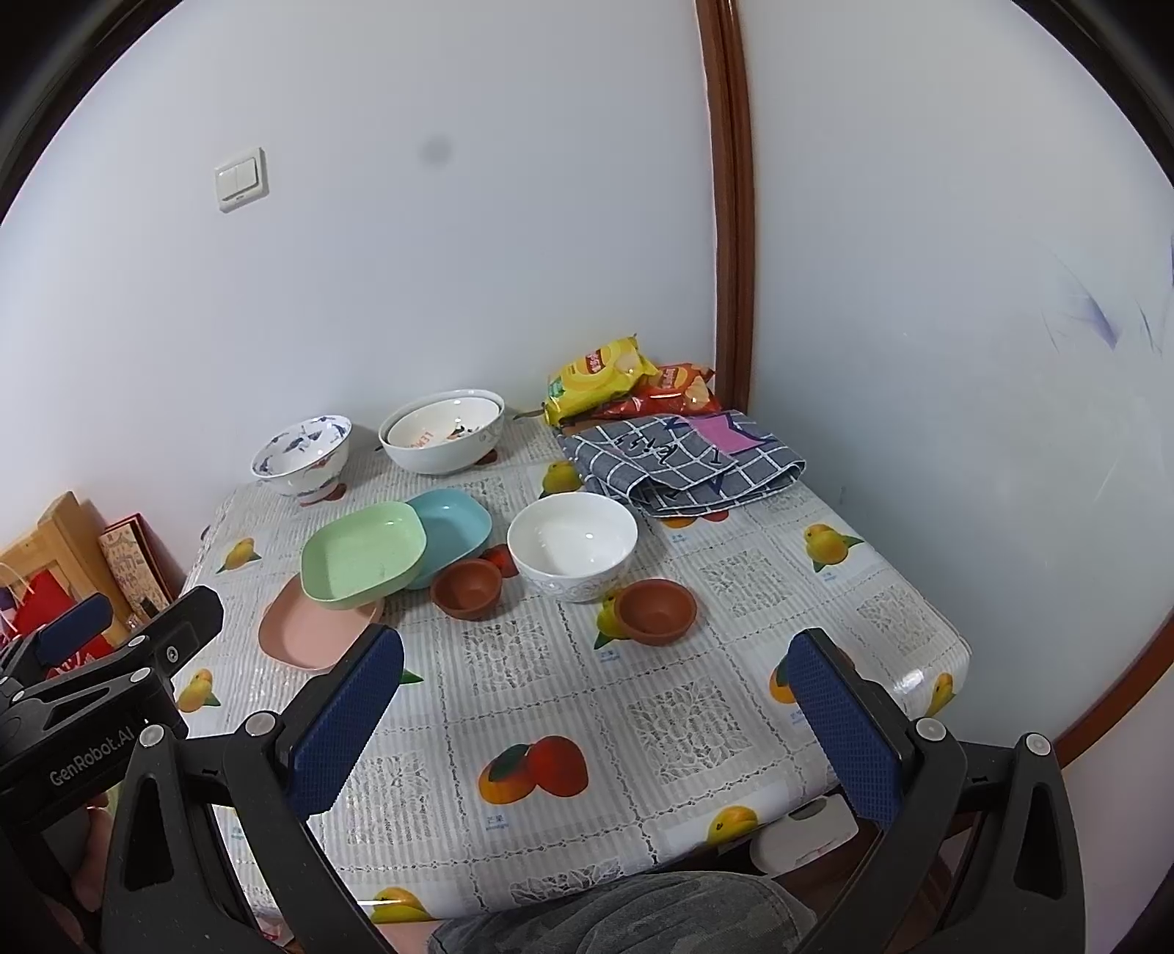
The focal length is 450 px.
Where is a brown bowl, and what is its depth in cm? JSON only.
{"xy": [654, 610], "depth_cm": 39.4}
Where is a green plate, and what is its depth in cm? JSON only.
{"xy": [368, 555], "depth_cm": 44.5}
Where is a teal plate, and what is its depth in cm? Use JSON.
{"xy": [458, 525], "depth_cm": 52.3}
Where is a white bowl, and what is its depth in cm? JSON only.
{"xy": [572, 544], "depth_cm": 47.6}
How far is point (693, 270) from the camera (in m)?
0.732
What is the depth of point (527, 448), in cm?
67.2
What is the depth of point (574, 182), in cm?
59.0
